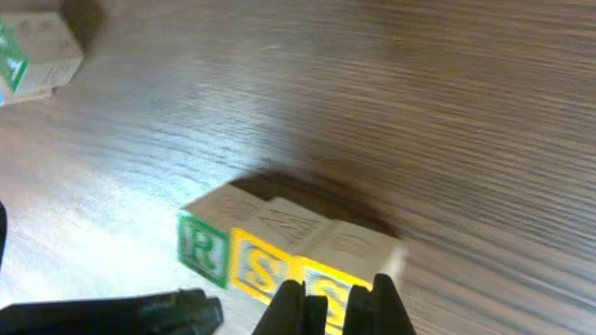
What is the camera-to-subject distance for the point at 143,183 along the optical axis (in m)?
0.245

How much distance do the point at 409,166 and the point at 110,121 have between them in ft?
0.577

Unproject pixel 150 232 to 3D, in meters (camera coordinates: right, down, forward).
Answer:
(-0.090, 0.040, 0.259)

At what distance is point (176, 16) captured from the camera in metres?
0.188

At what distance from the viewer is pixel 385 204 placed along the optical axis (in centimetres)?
16.2

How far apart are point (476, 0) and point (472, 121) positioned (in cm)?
3.8

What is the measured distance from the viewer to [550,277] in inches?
5.45

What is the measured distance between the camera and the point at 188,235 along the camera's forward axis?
0.612ft

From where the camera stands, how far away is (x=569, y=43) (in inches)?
4.49

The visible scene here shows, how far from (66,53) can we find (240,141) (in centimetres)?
11.7

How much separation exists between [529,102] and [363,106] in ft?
0.180

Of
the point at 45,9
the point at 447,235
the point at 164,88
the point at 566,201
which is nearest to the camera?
the point at 566,201

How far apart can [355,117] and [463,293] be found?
0.255ft

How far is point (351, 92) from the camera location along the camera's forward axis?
154 mm

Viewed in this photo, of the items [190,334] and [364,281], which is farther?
[190,334]

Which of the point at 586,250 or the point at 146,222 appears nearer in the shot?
the point at 586,250

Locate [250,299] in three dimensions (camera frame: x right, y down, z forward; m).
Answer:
(-0.025, 0.071, 0.230)

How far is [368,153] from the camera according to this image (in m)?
0.159

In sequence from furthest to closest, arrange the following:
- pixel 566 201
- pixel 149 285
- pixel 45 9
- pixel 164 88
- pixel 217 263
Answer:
pixel 149 285 → pixel 45 9 → pixel 164 88 → pixel 217 263 → pixel 566 201

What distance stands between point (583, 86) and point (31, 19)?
0.836 feet

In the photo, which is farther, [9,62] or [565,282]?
[9,62]

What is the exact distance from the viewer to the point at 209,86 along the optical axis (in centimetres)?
19.1

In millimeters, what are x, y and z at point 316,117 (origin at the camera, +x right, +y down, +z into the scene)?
(8, -20, 166)
